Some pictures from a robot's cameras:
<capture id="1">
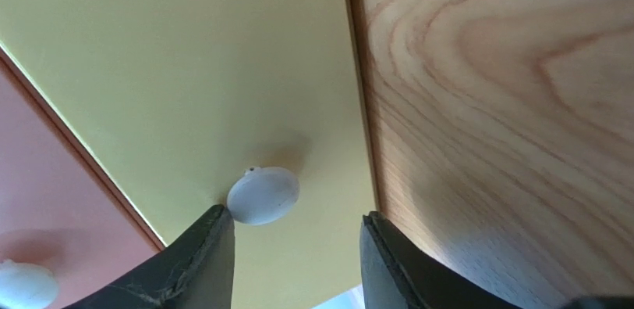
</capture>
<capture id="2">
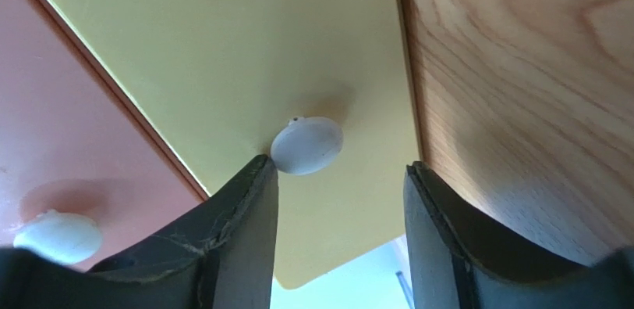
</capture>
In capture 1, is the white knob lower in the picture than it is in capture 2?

yes

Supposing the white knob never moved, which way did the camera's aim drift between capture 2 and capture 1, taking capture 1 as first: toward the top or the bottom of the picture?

the bottom

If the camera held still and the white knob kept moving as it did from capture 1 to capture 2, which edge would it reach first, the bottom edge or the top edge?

the top edge

